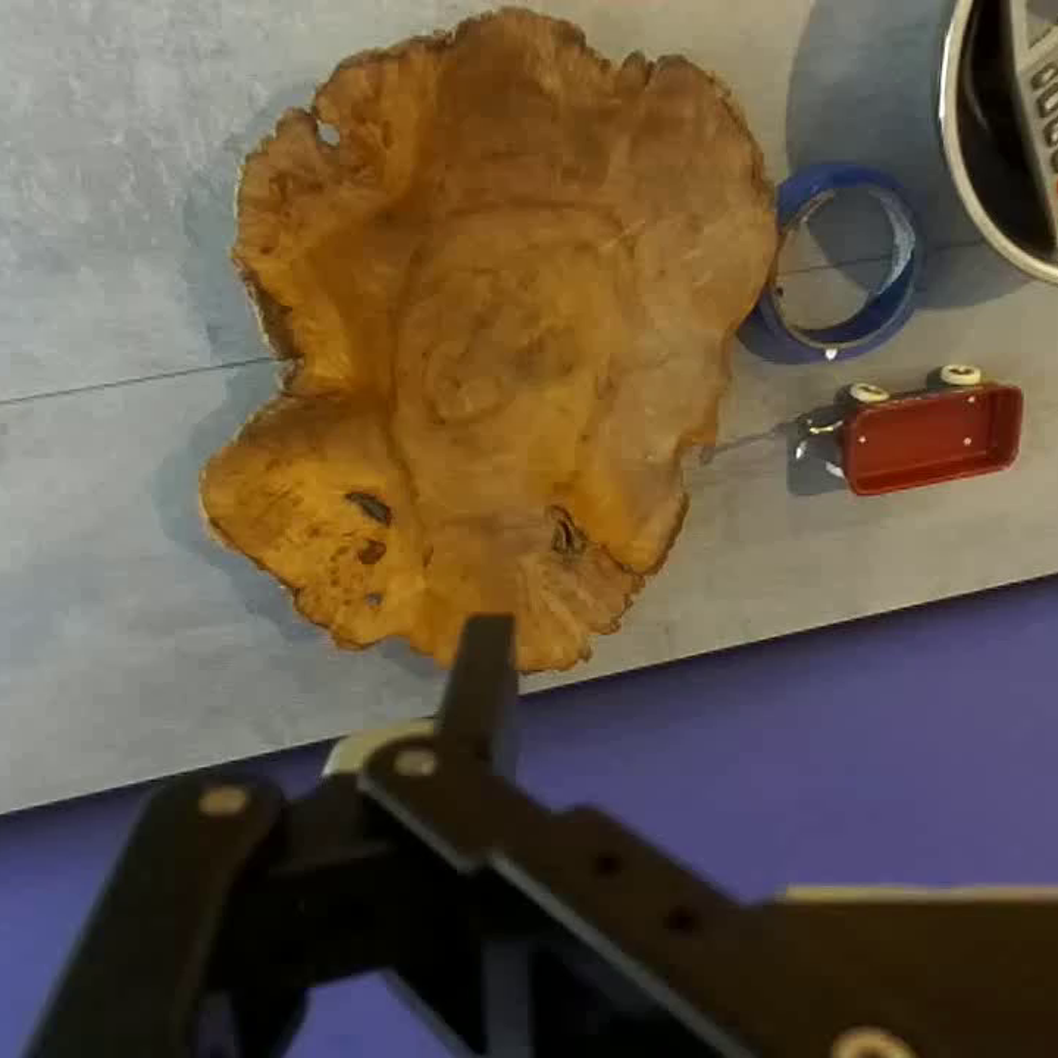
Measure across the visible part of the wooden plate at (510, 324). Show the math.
Actual span: about 23.1 cm
Edges: (240, 275), (722, 406)
Span in the image = sqrt((722 - 240)^2 + (406 - 275)^2) = 499 px
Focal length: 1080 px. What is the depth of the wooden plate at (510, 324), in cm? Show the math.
Distance = focal length * actual span / span in the image = 1080 * 23.1 / 499 = 50.0 cm
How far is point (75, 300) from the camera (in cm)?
47.7
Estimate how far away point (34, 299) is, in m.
0.472
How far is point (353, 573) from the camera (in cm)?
52.4
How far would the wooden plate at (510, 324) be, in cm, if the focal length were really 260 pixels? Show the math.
Distance = focal length * actual span / span in the image = 260 * 23.1 / 499 = 12.0 cm
